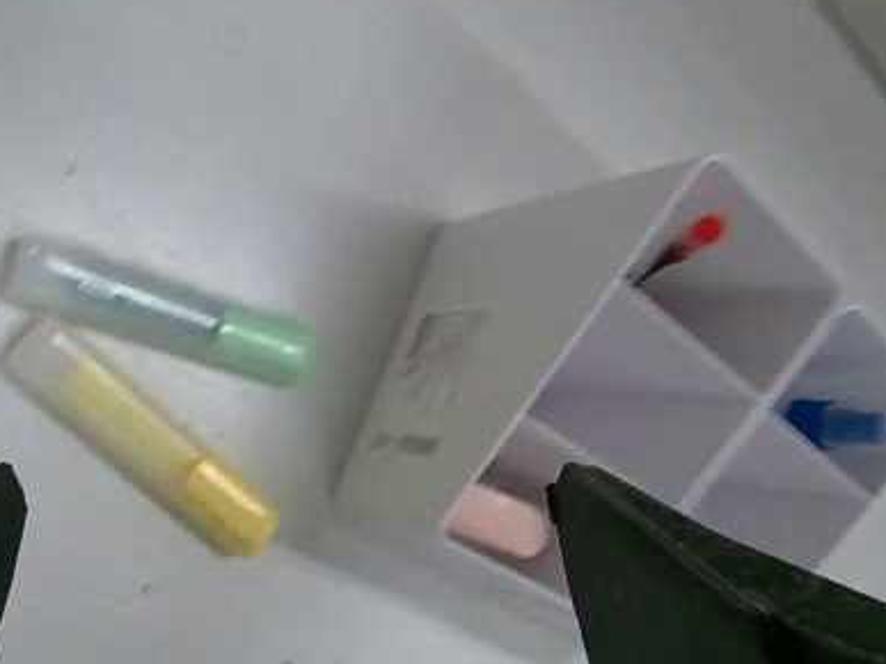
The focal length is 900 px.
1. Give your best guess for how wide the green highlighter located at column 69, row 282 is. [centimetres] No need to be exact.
approx. 2cm
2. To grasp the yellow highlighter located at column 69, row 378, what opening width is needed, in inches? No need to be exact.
approx. 1in
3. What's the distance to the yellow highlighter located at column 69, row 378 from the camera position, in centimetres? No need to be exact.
approx. 30cm
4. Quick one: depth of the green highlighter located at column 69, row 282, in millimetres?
approx. 299mm
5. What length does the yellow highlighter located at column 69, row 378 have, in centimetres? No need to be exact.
approx. 12cm
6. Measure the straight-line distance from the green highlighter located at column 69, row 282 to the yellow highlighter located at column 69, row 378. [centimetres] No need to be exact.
approx. 3cm
